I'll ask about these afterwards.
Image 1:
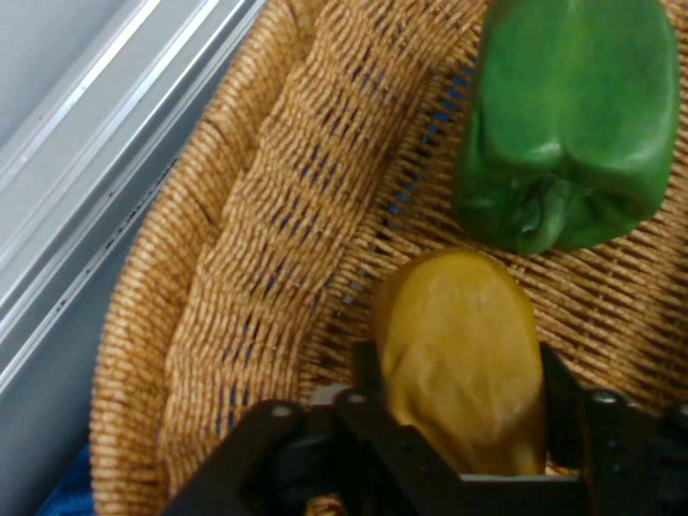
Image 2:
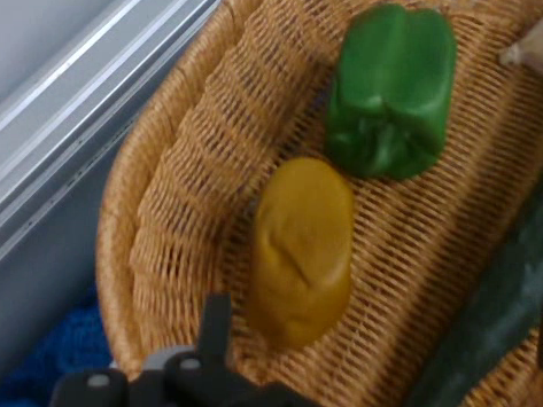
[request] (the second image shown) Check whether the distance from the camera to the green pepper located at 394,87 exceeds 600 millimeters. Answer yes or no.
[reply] No
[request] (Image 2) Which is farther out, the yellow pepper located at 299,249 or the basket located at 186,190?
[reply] That's the basket.
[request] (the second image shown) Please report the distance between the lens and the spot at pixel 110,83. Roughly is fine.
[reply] Its depth is about 463 millimeters.
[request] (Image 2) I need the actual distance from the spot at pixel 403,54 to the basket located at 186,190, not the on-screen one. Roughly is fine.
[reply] That's roughly 132 millimeters.
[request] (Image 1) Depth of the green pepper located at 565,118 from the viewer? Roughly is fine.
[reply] Approximately 187 millimeters.
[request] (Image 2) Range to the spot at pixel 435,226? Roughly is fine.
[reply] It's 376 millimeters away.
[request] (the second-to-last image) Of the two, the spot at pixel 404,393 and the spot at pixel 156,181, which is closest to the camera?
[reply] The spot at pixel 404,393 is closest.
